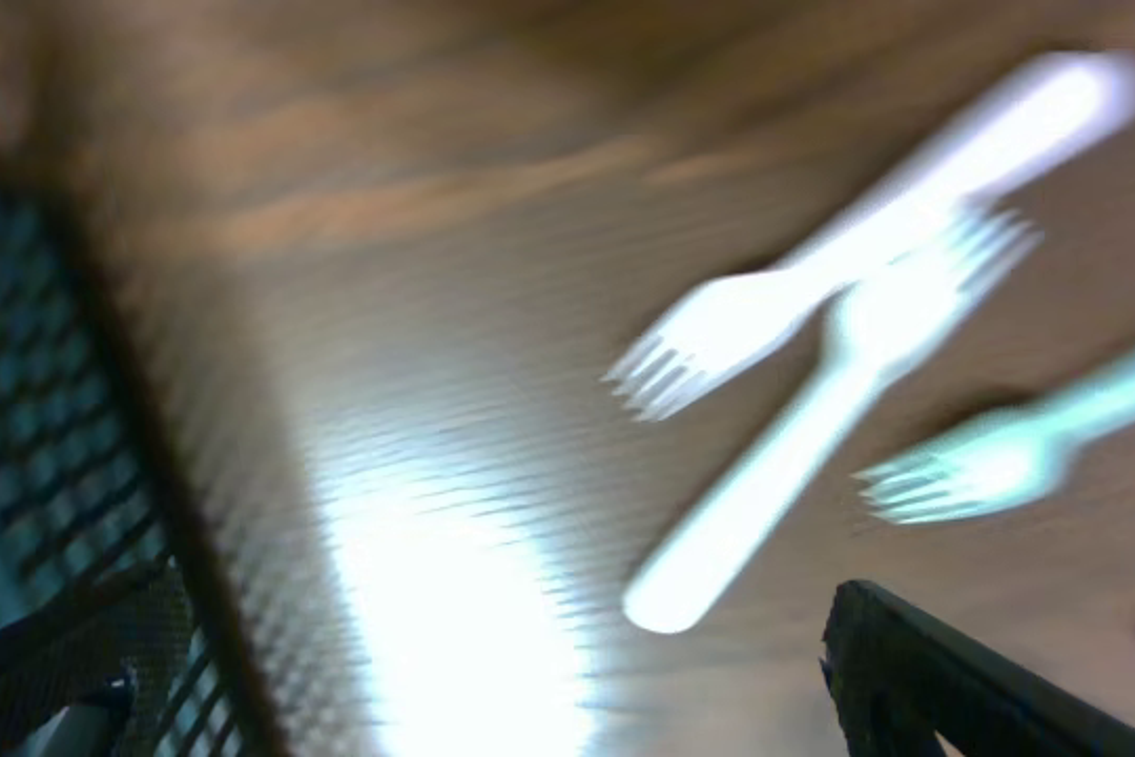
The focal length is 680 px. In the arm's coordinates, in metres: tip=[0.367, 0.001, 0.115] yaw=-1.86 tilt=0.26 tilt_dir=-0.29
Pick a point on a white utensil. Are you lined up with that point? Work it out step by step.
White utensil: pixel (900, 312)
Going straight down, the gripper lands at: (501, 415)
Gap right in the image: about 0.123 m
Gap up in the image: about 0.035 m
Image right, in the arm's axes = (cos(yaw), sin(yaw)) = (cos(-1.86), sin(-1.86)) = (-0.285, -0.958)
Image up, in the arm's axes = (-sin(yaw), cos(yaw)) = (0.958, -0.285)
Move = gap right * image right + gap up * image up = 0.123 * (-0.285, -0.958) + 0.035 * (0.958, -0.285) = (-0.002, -0.128) m
Goal = tip + move = (0.367, 0.001) + (-0.002, -0.128) = (0.365, -0.127) m
Length of the move = sqrt((-0.002)^2 + (-0.128)^2) = 0.128 m
Lined up (within 0.02 m)? 0.128 >= 0.02, so no
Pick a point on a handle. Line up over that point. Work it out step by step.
Handle: pixel (690, 568)
Going straight down, the gripper lands at: (501, 415)
Gap right in the image: about 0.064 m
Gap up in the image: about -0.053 m
Image right, in the arm's axes = (cos(yaw), sin(yaw)) = (cos(-1.86), sin(-1.86)) = (-0.285, -0.958)
Image up, in the arm's axes = (-sin(yaw), cos(yaw)) = (0.958, -0.285)
Move = gap right * image right + gap up * image up = 0.064 * (-0.285, -0.958) + (-0.053) * (0.958, -0.285) = (-0.069, -0.046) m
Goal = tip + move = (0.367, 0.001) + (-0.069, -0.046) = (0.298, -0.045) m
Length of the move = sqrt((-0.069)^2 + (-0.046)^2) = 0.083 m
Already lined up (within 0.02 m)? 0.083 >= 0.02, so no
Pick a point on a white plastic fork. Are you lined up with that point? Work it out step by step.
White plastic fork: pixel (995, 463)
Going straight down, the gripper lands at: (501, 415)
Gap right in the image: about 0.161 m
Gap up in the image: about -0.014 m
Image right, in the arm's axes = (cos(yaw), sin(yaw)) = (cos(-1.86), sin(-1.86)) = (-0.285, -0.958)
Image up, in the arm's axes = (-sin(yaw), cos(yaw)) = (0.958, -0.285)
Move = gap right * image right + gap up * image up = 0.161 * (-0.285, -0.958) + (-0.014) * (0.958, -0.285) = (-0.059, -0.150) m
Goal = tip + move = (0.367, 0.001) + (-0.059, -0.150) = (0.308, -0.149) m
Length of the move = sqrt((-0.059)^2 + (-0.150)^2) = 0.161 m
Lined up (within 0.02 m)? 0.161 >= 0.02, so no
